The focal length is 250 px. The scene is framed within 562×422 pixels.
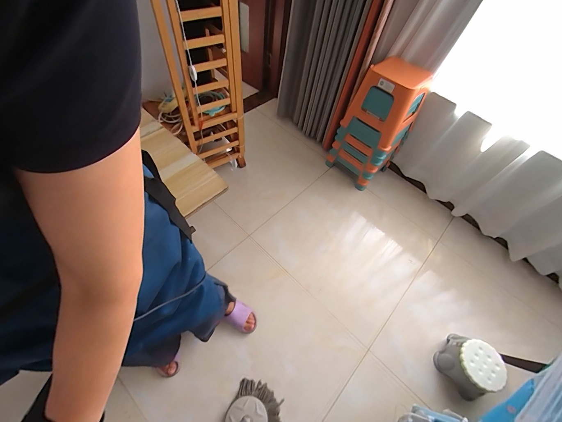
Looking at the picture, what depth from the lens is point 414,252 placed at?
1.38 metres

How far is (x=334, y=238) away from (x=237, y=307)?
0.62m

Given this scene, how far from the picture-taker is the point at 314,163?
5.393 ft

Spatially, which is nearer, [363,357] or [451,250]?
[363,357]

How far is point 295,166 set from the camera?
1.73 meters

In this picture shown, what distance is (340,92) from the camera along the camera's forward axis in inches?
56.60

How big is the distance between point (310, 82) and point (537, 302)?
1.64 meters

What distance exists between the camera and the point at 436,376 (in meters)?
1.06

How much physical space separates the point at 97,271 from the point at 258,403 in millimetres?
990

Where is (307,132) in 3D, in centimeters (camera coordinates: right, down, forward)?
(17.6, -53.2, 171.5)

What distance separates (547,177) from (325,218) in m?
0.96

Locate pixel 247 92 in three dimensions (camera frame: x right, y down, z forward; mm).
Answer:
(-254, -914, 1949)

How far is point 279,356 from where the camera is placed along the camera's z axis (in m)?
1.04

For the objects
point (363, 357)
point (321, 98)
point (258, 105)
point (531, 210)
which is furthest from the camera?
point (258, 105)

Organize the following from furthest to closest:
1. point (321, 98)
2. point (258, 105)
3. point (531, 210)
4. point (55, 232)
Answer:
point (258, 105) → point (321, 98) → point (531, 210) → point (55, 232)

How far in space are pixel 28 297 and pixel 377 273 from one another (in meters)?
1.31

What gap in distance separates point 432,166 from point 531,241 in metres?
0.58

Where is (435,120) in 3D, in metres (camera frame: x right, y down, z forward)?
(0.761, -0.446, 1.248)

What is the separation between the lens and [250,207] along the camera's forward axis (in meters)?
1.54

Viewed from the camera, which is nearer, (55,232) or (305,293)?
(55,232)

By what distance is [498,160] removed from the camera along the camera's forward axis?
115.2 cm

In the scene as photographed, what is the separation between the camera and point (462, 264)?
1310mm

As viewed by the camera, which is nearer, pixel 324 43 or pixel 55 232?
pixel 55 232
